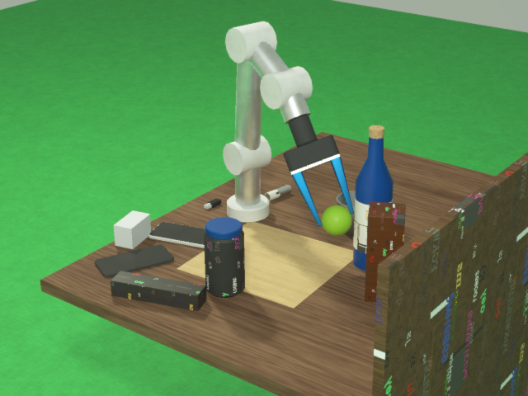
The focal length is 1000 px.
Query: Could you estimate how far the box near (382, 239) is from the camera?
Result: I'd say 1.88 metres.
Query: Could you estimate how far the block near (132, 229) is from the camera?
Result: I'd say 2.14 metres.
Query: Could you estimate how far the point at (335, 206) is from the camera?
Result: I'd say 2.03 metres.
Query: Could you estimate how far the point at (371, 202) is from the camera?
Result: I'd say 1.92 metres.
Query: Could you estimate how far the jar near (224, 256) is from the camera?
Result: I'd say 1.92 metres.
Query: Could you estimate how far the point at (412, 152) is from the camera?
Result: I'd say 4.57 metres.
Query: depth from camera for the point at (267, 58)
Result: About 2.07 metres from the camera.
Query: Guess how far the point at (328, 211) is from the lens.
Result: 2.03 metres, roughly.
